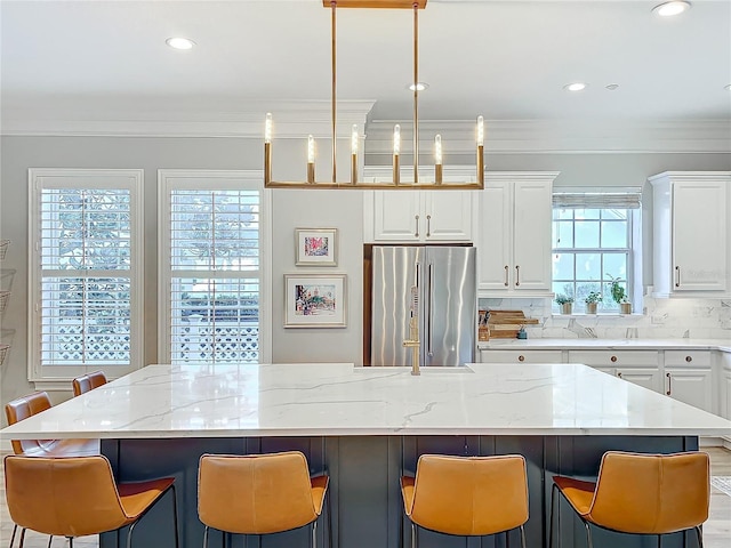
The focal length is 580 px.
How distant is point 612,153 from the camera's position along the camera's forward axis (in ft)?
16.8

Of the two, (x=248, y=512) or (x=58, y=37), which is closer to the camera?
(x=248, y=512)

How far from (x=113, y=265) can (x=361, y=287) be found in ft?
6.34

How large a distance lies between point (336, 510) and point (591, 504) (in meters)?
0.98

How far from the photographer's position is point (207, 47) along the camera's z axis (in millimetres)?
3258

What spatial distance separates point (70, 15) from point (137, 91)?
121 cm

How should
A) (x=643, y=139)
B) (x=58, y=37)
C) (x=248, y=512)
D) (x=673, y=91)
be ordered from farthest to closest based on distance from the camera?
(x=643, y=139) → (x=673, y=91) → (x=58, y=37) → (x=248, y=512)

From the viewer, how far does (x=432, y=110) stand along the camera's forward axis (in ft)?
14.8

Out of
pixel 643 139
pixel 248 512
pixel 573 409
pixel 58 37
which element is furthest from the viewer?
pixel 643 139

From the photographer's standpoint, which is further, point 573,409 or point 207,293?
point 207,293

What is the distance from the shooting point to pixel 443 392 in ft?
8.71

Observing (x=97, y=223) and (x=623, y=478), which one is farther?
(x=97, y=223)

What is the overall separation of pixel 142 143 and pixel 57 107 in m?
0.66

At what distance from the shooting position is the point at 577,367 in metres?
3.37

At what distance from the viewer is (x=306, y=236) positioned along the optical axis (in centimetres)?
445

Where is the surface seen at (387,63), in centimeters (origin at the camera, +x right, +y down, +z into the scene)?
(14, -129, 352)

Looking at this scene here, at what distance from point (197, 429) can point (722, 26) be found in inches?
125

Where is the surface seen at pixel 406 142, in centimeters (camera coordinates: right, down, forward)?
(36, -116, 506)

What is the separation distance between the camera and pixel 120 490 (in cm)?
221

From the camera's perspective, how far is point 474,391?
2684 mm

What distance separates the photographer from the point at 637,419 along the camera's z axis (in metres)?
2.17

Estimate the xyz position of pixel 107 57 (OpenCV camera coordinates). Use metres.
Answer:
(-1.53, -1.29, 3.43)

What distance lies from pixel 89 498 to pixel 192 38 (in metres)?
2.37
